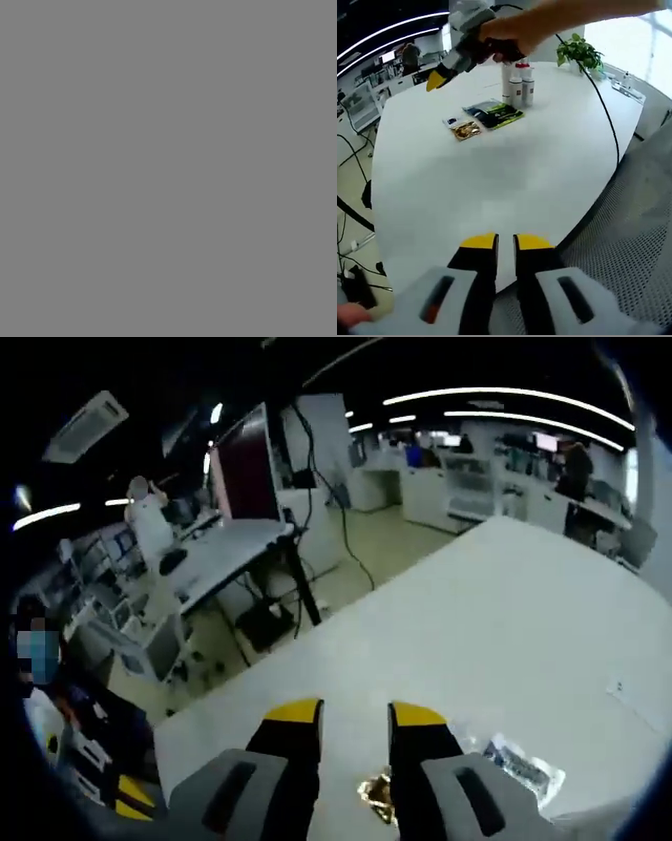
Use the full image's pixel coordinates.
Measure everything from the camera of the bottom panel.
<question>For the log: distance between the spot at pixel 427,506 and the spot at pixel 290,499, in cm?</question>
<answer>151.4 cm</answer>
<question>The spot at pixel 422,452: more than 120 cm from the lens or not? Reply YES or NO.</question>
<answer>YES</answer>
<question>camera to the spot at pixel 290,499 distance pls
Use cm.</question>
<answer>157.7 cm</answer>
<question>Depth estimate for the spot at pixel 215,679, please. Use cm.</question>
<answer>117.3 cm</answer>
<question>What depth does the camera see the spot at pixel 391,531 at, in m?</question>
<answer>2.508 m</answer>
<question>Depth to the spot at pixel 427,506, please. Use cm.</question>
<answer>223.4 cm</answer>
